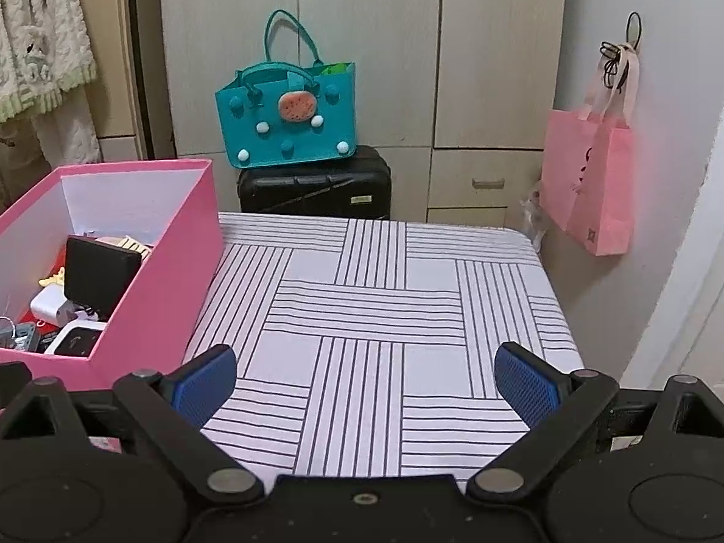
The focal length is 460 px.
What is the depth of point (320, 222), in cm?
56.6
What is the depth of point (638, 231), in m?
0.786
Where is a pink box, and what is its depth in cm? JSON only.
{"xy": [163, 203], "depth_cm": 47.0}
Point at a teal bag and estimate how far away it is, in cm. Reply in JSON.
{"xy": [281, 112], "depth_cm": 92.6}
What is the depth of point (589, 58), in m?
0.981
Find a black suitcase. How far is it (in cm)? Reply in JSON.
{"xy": [352, 187], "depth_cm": 102.3}
